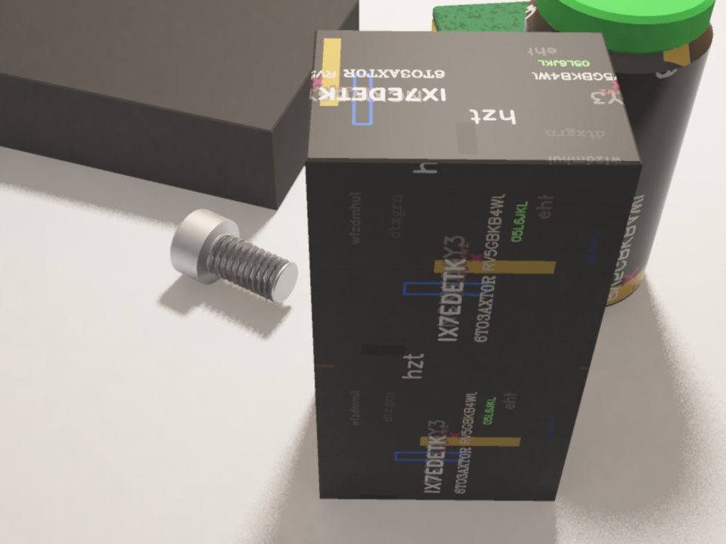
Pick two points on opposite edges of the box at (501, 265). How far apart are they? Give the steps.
True span ≈ 8.8 cm
Edge pixels: (309, 264), (615, 267)
Span in the image = √((615 − 309)² + (267 − 264)²) = 306 px
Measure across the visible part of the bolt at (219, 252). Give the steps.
True span ≈ 5.7 cm
Edge pixels: (175, 233), (294, 286)
Span in the image = √((294 − 175)² + (286 − 233)²) = 130 px
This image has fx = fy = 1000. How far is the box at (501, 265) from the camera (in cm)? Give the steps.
Distance from the camera = focal length × true span / span in the image = 1000 × 8.8 / 306 = 28.8 cm
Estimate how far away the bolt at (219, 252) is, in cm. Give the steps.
Distance from the camera = focal length × true span / span in the image = 1000 × 5.7 / 130 = 43.8 cm
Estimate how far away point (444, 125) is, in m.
0.270
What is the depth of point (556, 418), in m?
0.337
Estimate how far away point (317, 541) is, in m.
0.362
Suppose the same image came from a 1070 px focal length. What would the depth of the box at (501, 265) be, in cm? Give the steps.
Distance from the camera = focal length × true span / span in the image = 1070 × 8.8 / 306 = 30.8 cm
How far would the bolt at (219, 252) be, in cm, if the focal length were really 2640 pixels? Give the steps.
Distance from the camera = focal length × true span / span in the image = 2640 × 5.7 / 130 = 115.8 cm
